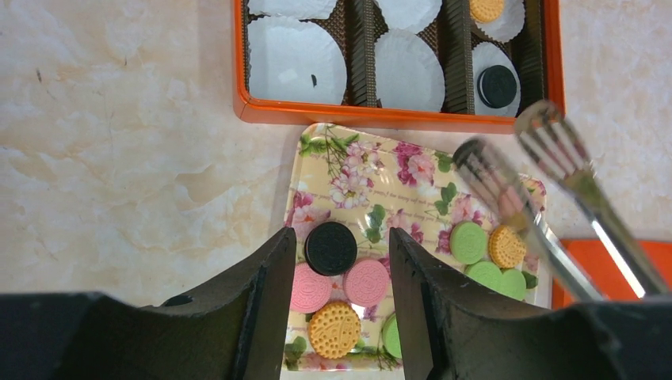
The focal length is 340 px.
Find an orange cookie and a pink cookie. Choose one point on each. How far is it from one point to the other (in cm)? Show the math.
Orange cookie: pixel (334, 326), depth ≈ 30.1 cm
Pink cookie: pixel (367, 277), depth ≈ 31.5 cm
Offset across the image ≈ 5.0 cm
Depth offset = 31.5 − 30.1 = 1.4 cm
Distance = √(offset across the image² + depth offset²) = √(5.0² + 1.4²) = 5.2 cm
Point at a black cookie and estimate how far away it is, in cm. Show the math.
Position in the image: (330, 247)
Edges: (304, 248), (357, 248)
Apparent size = 357 − 304 = 53 px
Real size ≈ 4.7 cm
Distance = focal length × real size / apparent size = 340 × 4.7 / 53 = 30.2 cm
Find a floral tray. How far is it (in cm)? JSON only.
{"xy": [376, 184], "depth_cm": 33.0}
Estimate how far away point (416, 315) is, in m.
0.093
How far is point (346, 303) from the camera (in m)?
0.312
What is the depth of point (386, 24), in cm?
32.6
